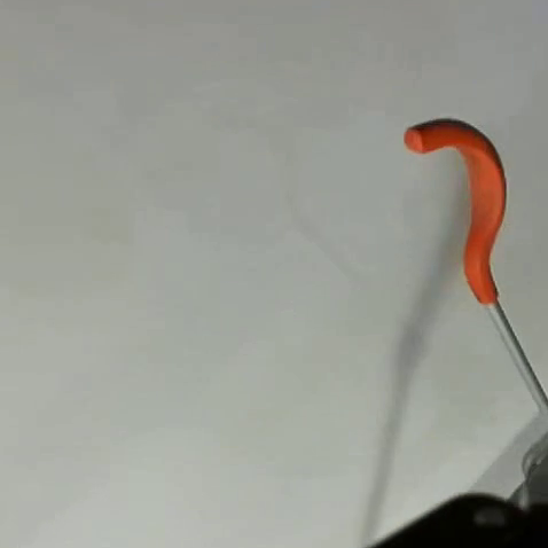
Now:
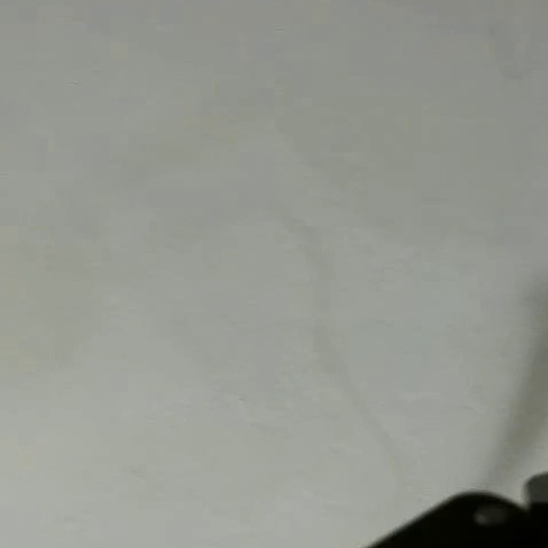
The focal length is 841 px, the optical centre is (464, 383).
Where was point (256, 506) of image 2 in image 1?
[253, 326]
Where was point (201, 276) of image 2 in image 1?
[194, 180]
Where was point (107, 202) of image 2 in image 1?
[124, 140]
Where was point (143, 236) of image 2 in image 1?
[151, 159]
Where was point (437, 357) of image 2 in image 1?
[372, 211]
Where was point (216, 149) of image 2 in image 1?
[191, 89]
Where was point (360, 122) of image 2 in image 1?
[293, 46]
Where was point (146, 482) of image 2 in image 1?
[179, 318]
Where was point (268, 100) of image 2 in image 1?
[223, 44]
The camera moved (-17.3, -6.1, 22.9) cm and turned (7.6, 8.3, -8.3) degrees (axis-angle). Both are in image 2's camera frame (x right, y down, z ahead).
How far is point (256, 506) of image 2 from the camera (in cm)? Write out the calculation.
In image 1: (253, 326)
Lens distortion: small
Without the rotation = (253, 326) rotated by (-7.6, -8.3, 8.3) degrees = (122, 397)
Disparity in x = 122 - 256 = -134 px
Pixels from centre = 122 - 464 = -342 px
Depth = (focal length * move right - pixels from centre * move ahead) / disparity = (841 * (-17.3) - (-342) * 22.9) / (-134) = (-14549.3 - (-7831.8)) / (-134) = -6717.5 / (-134) = 50.1 cm
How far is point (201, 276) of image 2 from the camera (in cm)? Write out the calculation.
In image 1: (194, 180)
Lens distortion: small
Without the rotation = (194, 180) rotated by (-7.6, -8.3, 8.3) degrees = (88, 240)
Disparity in x = 88 - 201 = -113 px
Pixels from centre = 88 - 464 = -376 px
Depth = (focal length * move right - pixels from centre * move ahead) / disparity = (841 * (-17.3) - (-376) * 22.9) / (-113) = (-14549.3 - (-8610.4)) / (-113) = -5938.9 / (-113) = 52.6 cm
